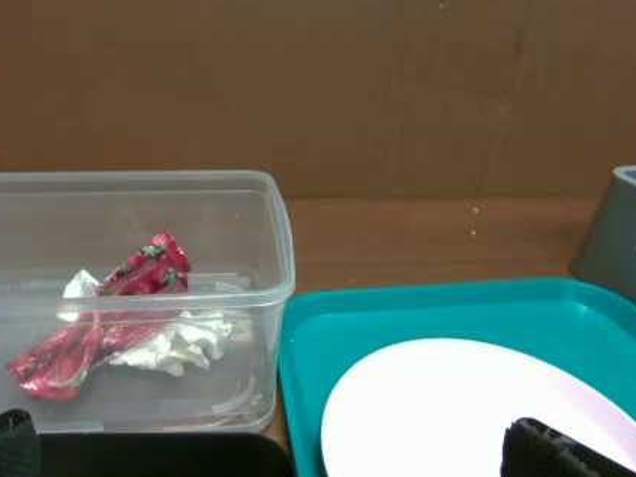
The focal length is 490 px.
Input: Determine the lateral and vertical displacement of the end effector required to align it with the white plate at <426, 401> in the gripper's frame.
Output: 98 mm right / 142 mm down
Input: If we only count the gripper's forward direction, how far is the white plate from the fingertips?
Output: 170 mm
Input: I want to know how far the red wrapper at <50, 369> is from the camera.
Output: 272 mm
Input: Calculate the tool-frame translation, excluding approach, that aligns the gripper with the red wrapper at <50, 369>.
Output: 124 mm left / 100 mm down
